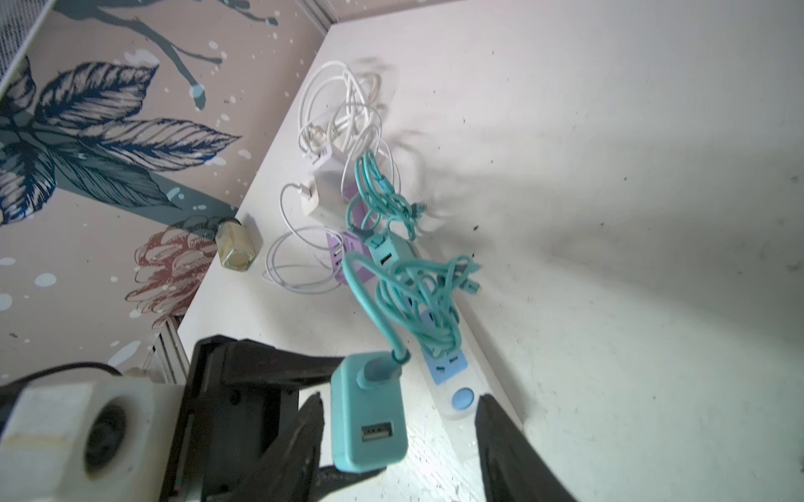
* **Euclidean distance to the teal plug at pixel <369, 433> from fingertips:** 22 millimeters
